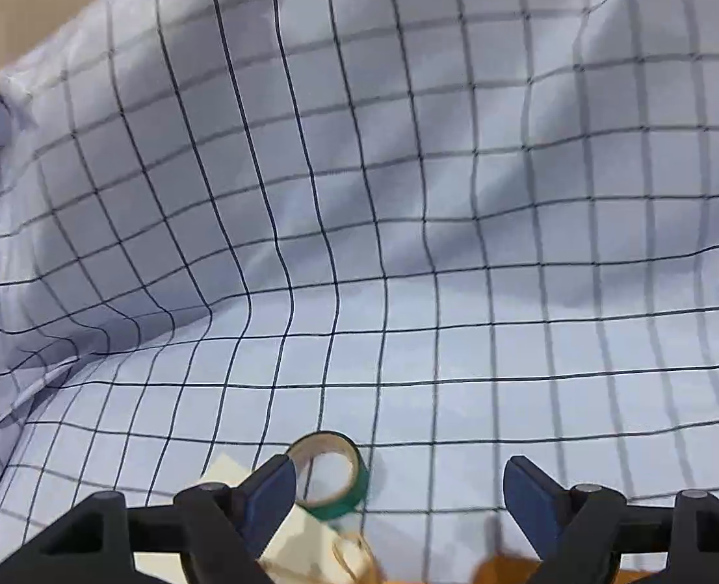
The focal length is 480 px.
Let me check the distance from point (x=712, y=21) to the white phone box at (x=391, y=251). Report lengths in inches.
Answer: not visible
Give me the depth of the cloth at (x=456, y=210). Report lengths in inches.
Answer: 11.1 inches
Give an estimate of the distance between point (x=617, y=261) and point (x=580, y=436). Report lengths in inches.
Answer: 4.2 inches
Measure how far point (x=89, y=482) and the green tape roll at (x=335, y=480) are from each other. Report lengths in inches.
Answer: 7.1 inches
